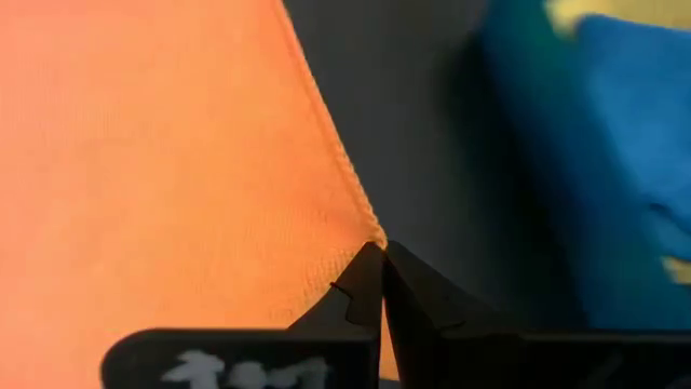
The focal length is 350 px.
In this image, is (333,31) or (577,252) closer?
(577,252)

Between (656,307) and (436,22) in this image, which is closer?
(656,307)

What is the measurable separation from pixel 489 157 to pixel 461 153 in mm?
20

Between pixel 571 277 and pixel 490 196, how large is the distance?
7.0 centimetres

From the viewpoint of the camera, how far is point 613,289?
18.6 cm

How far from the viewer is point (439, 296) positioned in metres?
0.069

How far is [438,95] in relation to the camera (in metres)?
0.244

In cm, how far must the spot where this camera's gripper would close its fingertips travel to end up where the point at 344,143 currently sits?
12.7

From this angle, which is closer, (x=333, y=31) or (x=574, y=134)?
(x=574, y=134)

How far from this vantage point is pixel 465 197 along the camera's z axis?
22.5 cm

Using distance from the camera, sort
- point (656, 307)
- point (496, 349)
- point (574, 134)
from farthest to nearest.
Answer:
point (574, 134) → point (656, 307) → point (496, 349)

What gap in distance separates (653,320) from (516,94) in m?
0.147

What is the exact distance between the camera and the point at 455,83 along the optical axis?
0.817 ft

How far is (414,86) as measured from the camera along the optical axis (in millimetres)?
243

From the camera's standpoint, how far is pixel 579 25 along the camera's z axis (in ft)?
0.724

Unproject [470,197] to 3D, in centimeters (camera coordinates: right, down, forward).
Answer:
(7.9, 0.1, 22.5)

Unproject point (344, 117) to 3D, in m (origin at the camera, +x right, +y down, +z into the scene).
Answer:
(-0.001, -0.052, 0.229)

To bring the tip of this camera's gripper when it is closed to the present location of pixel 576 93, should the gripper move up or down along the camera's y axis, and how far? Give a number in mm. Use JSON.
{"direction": "up", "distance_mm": 73}

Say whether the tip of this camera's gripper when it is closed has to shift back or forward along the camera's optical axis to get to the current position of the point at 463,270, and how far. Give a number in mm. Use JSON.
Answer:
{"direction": "forward", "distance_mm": 101}

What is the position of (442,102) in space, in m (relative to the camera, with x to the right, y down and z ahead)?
(0.066, -0.065, 0.243)

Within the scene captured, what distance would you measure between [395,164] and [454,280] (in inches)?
3.11

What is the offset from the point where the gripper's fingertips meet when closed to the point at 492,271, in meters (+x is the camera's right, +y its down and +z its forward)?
(0.078, 0.027, 0.103)

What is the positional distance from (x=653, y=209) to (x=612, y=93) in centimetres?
6.9

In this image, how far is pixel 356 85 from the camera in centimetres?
23.7

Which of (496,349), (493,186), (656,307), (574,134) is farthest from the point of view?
(493,186)

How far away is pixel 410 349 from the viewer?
0.244 ft

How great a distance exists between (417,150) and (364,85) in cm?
5.7
